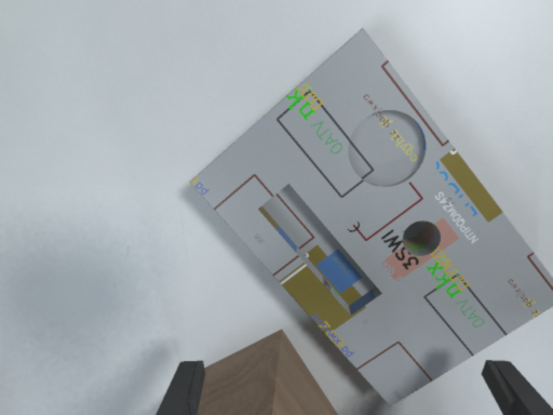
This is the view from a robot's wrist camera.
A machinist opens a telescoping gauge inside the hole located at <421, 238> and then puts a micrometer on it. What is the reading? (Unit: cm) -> 1.5
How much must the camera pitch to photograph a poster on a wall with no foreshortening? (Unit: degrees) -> 75
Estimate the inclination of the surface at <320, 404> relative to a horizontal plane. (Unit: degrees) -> 90
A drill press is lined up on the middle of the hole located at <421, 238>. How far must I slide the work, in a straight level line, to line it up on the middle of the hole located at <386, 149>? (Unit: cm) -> 4.0
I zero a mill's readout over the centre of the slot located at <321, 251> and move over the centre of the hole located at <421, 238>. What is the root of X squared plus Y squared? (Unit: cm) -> 4.1
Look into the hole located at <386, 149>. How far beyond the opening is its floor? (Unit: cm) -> 0.4
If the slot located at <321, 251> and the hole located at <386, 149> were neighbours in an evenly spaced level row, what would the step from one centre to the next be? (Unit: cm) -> 5.0
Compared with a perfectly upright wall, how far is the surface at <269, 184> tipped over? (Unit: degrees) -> 90
